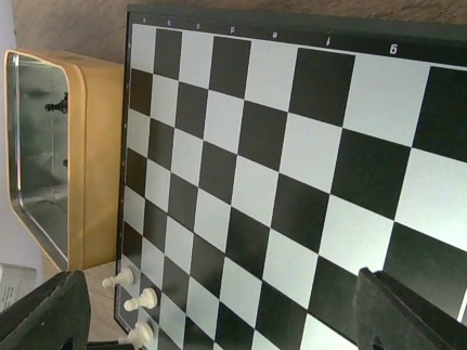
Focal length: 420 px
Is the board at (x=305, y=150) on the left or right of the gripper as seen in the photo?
right
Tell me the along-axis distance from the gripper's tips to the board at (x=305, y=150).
11.3 centimetres
